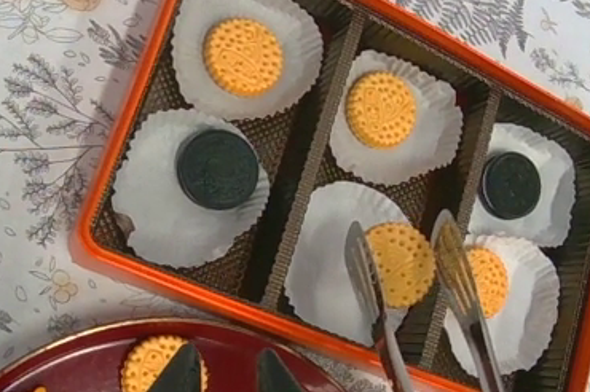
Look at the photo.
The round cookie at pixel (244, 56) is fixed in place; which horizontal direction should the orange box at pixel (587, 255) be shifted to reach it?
left
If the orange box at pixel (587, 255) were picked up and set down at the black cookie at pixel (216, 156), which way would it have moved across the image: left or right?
left
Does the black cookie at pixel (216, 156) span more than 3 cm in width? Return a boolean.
true
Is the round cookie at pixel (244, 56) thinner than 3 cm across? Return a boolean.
false
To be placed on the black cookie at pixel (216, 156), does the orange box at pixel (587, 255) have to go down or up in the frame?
up
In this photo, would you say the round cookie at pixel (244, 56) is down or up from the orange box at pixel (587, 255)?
up
